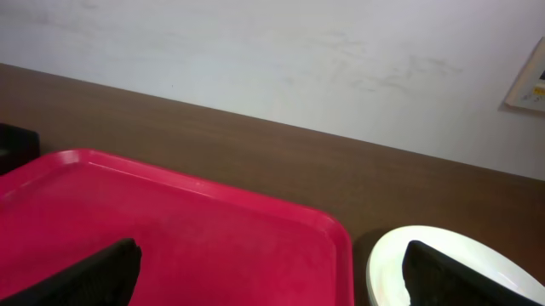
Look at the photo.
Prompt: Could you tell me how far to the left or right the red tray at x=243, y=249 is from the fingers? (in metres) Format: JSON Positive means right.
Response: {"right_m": -0.03}

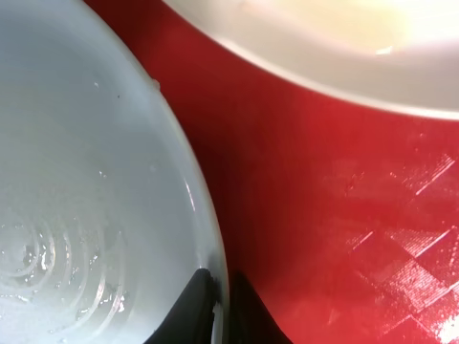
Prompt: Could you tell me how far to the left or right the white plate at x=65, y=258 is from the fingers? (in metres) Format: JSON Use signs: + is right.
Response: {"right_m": -0.05}

